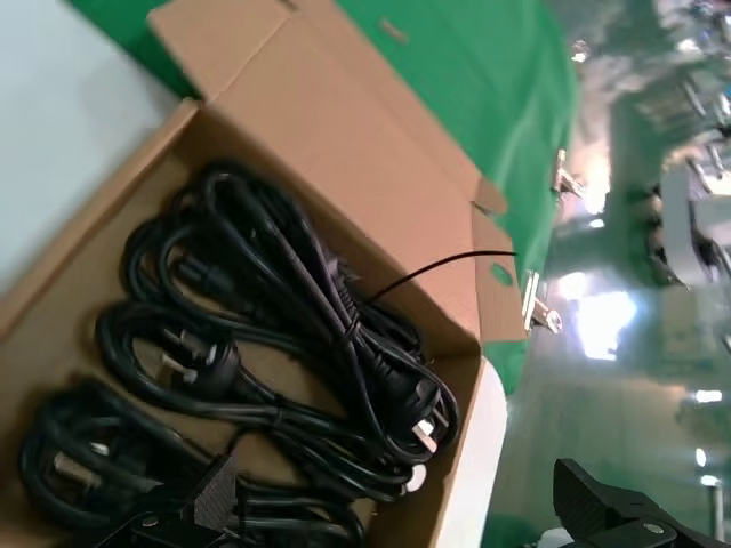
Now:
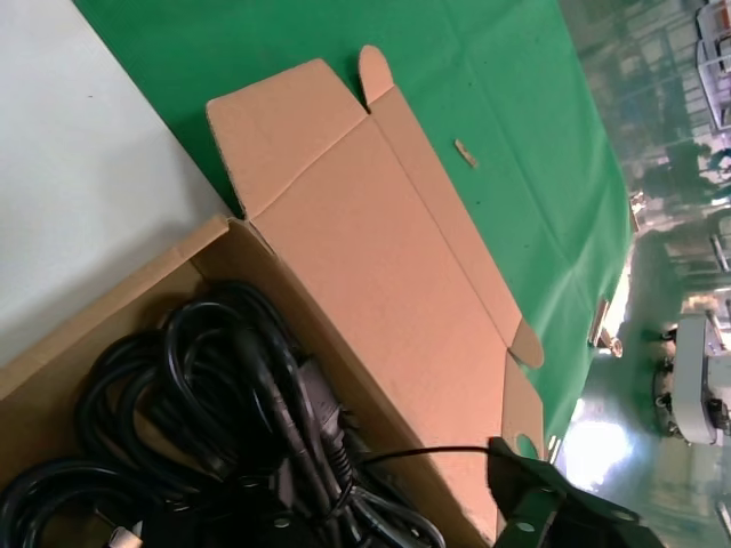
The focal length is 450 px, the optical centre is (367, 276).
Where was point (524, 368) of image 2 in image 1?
[491, 216]
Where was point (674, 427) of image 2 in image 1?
[671, 275]
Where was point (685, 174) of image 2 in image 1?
[647, 24]
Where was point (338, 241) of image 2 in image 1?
[291, 115]
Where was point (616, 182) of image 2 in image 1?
[552, 34]
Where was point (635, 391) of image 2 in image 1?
[630, 252]
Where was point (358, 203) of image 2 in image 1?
[301, 85]
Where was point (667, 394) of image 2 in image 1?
[660, 247]
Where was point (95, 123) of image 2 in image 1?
[63, 56]
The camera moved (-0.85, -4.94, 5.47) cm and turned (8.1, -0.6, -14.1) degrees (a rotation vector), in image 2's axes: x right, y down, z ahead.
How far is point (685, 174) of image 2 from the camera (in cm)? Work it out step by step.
Match in image 1: (647, 24)
Lens distortion: small
Corrected for the turn = (647, 24) rotated by (-8.1, 0.6, 14.1) degrees = (681, 170)
Disparity in x = 681 − 685 = -4 px, too small to triangulate
Depth ≈ 441.8 cm
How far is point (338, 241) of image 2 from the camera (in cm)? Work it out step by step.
Match in image 1: (291, 115)
Lens distortion: small
Corrected for the turn = (291, 115) rotated by (-8.1, 0.6, 14.1) degrees = (331, 171)
Disparity in y = 171 − 241 = -70 px
Pixels from centre = 171 − 276 = -105 px
Depth = (focal length × move down − pixels from centre × move ahead) / disparity = (450 × (-4.94) − (-105) × 5.47) / (-70) = (-2223 − (-574.35)) / (-70) = -1648.65 / (-70) = 23.6 cm
